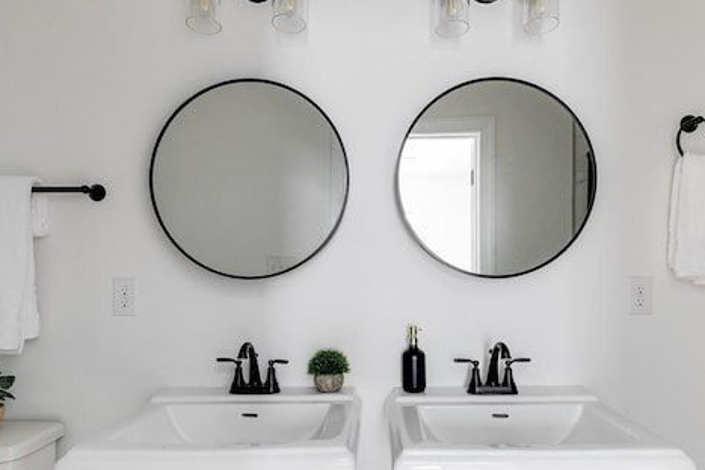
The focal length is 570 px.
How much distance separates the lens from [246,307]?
171 centimetres

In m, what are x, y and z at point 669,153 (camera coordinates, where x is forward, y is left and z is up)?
(1.68, -0.94, 0.24)

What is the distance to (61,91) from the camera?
1763mm

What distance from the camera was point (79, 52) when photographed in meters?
1.77

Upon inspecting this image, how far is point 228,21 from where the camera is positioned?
1760 mm

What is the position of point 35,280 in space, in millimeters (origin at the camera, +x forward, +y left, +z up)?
(1724, 945, -136)

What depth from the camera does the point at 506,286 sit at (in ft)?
5.52

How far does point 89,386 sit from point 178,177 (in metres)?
0.68

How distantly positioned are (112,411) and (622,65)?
1843mm

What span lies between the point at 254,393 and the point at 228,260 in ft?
1.29

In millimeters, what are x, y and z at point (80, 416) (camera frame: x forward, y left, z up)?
(1713, 814, -544)

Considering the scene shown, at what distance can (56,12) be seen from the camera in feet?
5.84

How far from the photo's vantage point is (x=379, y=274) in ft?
5.57

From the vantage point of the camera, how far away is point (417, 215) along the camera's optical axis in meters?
1.68

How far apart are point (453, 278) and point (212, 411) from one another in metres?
0.79

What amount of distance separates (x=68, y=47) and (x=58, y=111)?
195mm

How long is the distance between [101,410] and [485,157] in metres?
1.37

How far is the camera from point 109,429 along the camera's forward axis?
4.30ft
